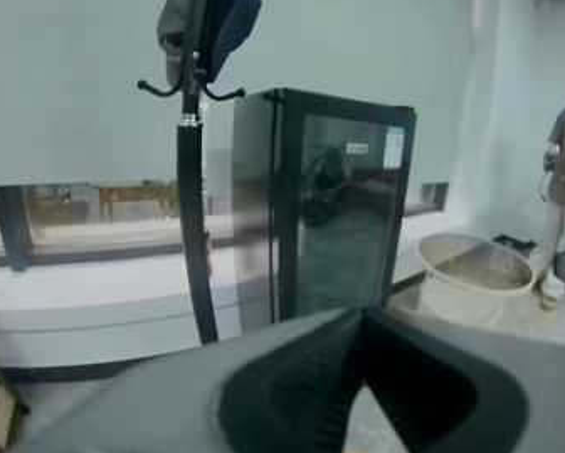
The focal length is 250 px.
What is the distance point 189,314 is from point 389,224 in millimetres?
762

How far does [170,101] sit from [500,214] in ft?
8.195

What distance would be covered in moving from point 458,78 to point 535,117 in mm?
1131

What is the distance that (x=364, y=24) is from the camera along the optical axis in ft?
2.910

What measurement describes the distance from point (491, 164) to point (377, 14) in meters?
1.346

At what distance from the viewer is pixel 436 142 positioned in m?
1.344

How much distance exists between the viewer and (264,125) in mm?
496

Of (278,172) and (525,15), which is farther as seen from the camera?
(525,15)

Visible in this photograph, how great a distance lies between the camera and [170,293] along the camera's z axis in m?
0.889

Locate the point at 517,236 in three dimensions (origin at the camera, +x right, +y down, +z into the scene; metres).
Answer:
(2.258, 0.198, 1.841)

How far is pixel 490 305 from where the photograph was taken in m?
0.998

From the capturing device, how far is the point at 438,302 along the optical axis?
113.9cm

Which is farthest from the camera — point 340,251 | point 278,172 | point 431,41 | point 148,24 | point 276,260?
point 431,41

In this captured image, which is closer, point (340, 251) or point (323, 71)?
point (340, 251)

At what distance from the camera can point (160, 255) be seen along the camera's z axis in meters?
1.099

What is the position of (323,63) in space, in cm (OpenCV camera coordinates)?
(14.5, -67.8, 91.5)

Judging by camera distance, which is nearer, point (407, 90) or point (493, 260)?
point (493, 260)

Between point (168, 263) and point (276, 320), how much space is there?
63.9 cm

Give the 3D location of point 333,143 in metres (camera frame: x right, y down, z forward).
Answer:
(0.098, -0.163, 0.477)

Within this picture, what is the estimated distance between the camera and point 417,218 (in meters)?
1.633

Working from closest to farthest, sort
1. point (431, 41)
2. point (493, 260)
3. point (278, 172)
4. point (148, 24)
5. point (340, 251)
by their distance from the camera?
point (278, 172) → point (340, 251) → point (148, 24) → point (493, 260) → point (431, 41)

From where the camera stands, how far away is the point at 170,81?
1.699 ft

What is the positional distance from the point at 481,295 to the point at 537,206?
72.74 inches
